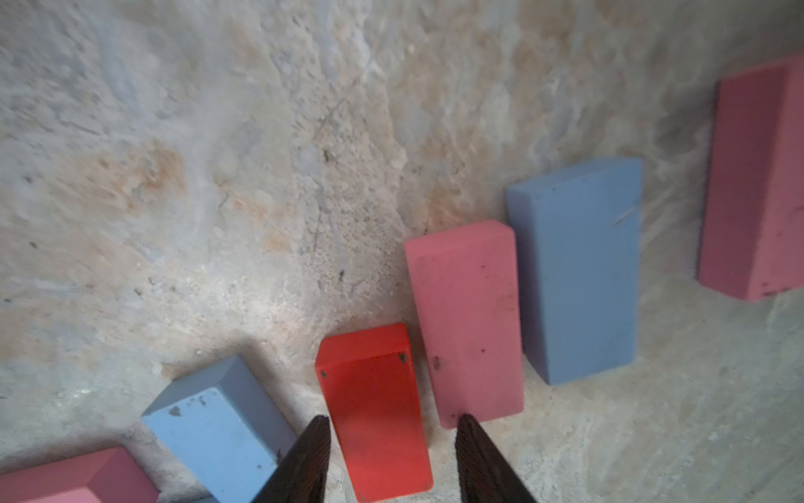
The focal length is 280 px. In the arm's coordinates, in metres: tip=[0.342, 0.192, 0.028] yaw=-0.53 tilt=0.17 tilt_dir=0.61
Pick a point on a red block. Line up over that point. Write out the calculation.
Red block: pixel (364, 362)
Where the gripper would land: (391, 426)
Error right in the image ~ -0.008 m
Error up in the image ~ 0.026 m
Image right, in the arm's axes = (cos(yaw), sin(yaw)) = (cos(-0.53), sin(-0.53)) = (0.863, -0.506)
Image up, in the arm's axes = (-sin(yaw), cos(yaw)) = (0.506, 0.863)
Move = error right * image right + error up * image up = -0.008 * (0.863, -0.506) + 0.026 * (0.506, 0.863) = (0.006, 0.026) m
New position = tip + move = (0.342, 0.192) + (0.006, 0.026) = (0.348, 0.218) m
Distance to move = sqrt(0.006**2 + 0.026**2) = 0.027 m
Lined up before moving (within 0.02 m)? 0.027 >= 0.02, so no
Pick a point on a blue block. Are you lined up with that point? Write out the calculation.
Blue block: pixel (213, 416)
Where the gripper would land: (391, 426)
Error right in the image ~ -0.057 m
Error up in the image ~ 0.006 m
Image right, in the arm's axes = (cos(yaw), sin(yaw)) = (cos(-0.53), sin(-0.53)) = (0.863, -0.506)
Image up, in the arm's axes = (-sin(yaw), cos(yaw)) = (0.506, 0.863)
Move = error right * image right + error up * image up = -0.057 * (0.863, -0.506) + 0.006 * (0.506, 0.863) = (-0.046, 0.034) m
New position = tip + move = (0.342, 0.192) + (-0.046, 0.034) = (0.296, 0.226) m
Distance to move = sqrt((-0.046)**2 + 0.034**2) = 0.057 m
Lined up (within 0.02 m)? 0.057 >= 0.02, so no
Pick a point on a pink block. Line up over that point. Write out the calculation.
Pink block: pixel (462, 263)
Where the gripper would land: (391, 426)
Error right in the image ~ 0.019 m
Error up in the image ~ 0.055 m
Image right, in the arm's axes = (cos(yaw), sin(yaw)) = (cos(-0.53), sin(-0.53)) = (0.863, -0.506)
Image up, in the arm's axes = (-sin(yaw), cos(yaw)) = (0.506, 0.863)
Move = error right * image right + error up * image up = 0.019 * (0.863, -0.506) + 0.055 * (0.506, 0.863) = (0.044, 0.038) m
New position = tip + move = (0.342, 0.192) + (0.044, 0.038) = (0.386, 0.230) m
Distance to move = sqrt(0.044**2 + 0.038**2) = 0.058 m
Lined up before moving (within 0.02 m)? 0.058 >= 0.02, so no
